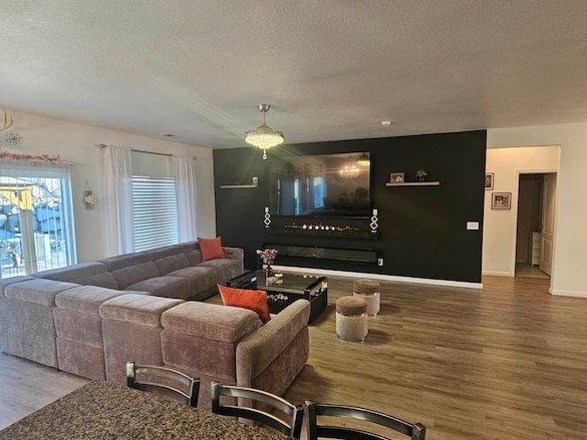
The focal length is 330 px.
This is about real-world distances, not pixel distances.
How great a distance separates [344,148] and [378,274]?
257cm

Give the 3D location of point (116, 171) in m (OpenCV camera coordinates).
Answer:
(-2.88, -0.78, 5.46)

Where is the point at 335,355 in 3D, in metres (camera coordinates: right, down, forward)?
(0.44, 1.40, 3.37)

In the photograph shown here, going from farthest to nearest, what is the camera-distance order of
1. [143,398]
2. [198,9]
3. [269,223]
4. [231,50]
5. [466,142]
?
[269,223]
[466,142]
[231,50]
[198,9]
[143,398]

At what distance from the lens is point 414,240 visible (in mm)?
6109

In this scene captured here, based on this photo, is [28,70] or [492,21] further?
[28,70]

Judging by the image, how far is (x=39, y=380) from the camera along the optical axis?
9.71ft

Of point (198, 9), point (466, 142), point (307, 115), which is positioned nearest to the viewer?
point (198, 9)

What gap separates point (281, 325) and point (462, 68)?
2.63 meters

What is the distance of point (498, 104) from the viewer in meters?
3.92

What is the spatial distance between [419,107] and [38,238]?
17.2 feet

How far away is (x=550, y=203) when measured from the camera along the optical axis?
678 cm

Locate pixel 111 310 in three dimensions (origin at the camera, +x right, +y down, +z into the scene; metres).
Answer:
(-1.48, 0.74, 2.70)

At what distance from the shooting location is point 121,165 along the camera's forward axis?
219 inches

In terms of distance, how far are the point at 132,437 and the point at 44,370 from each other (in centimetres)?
285

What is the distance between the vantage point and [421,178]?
5947 millimetres

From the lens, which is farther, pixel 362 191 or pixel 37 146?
pixel 362 191

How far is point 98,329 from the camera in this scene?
280 cm

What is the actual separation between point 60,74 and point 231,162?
4.74 meters

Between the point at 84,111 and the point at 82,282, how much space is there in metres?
2.15

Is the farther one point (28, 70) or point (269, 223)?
point (269, 223)

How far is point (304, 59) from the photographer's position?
2.63 m

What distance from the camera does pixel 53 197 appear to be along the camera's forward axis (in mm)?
4685
